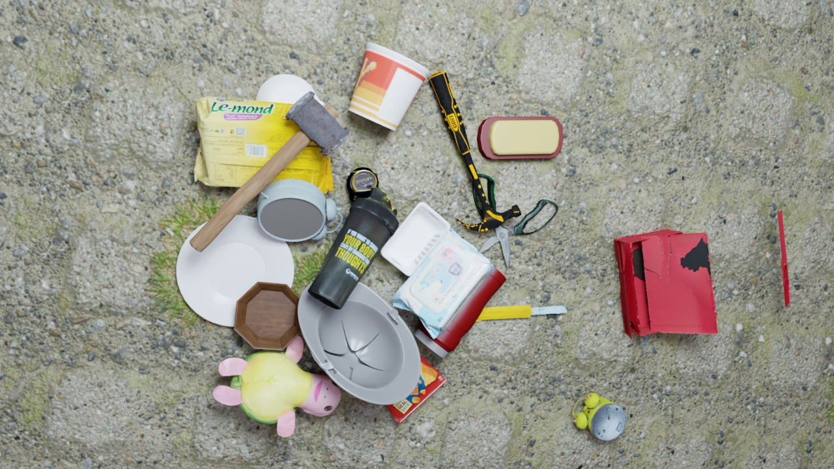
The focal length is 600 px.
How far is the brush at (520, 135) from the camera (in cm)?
117.8
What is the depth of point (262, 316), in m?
1.09
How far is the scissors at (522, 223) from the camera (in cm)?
120.9
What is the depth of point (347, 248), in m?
1.04
